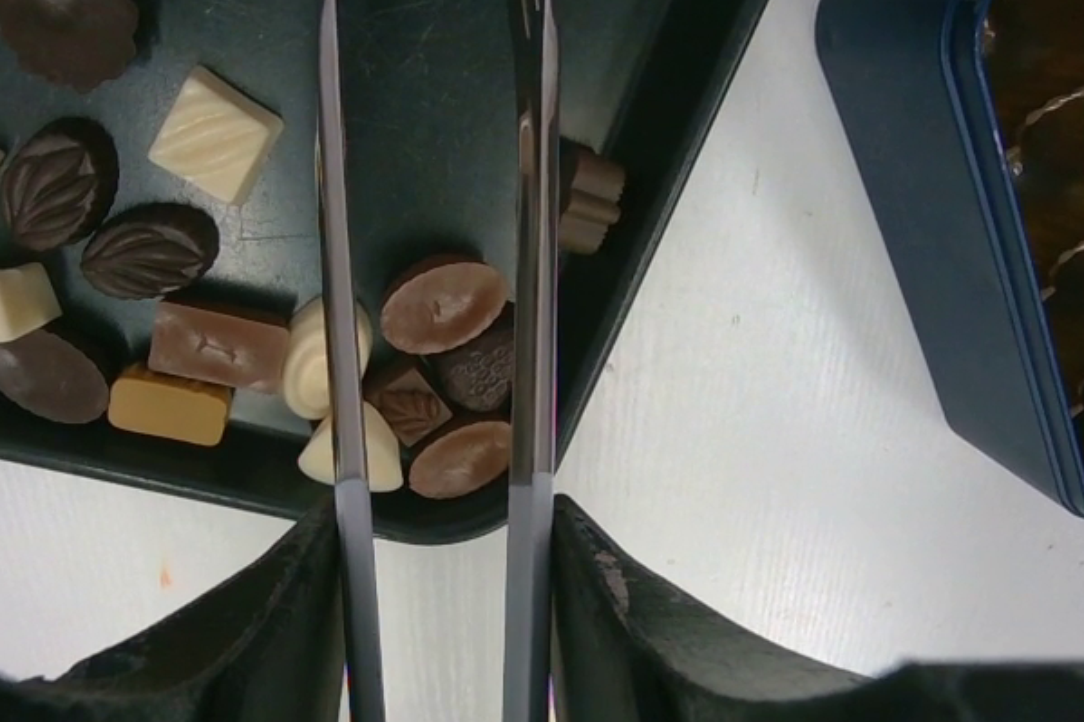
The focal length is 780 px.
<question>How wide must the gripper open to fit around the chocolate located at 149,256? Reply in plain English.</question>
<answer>Just about 33 mm.</answer>
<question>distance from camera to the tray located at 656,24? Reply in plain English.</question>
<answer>Approximately 207 mm.</answer>
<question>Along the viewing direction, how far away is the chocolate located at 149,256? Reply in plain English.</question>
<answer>204 mm from the camera.</answer>
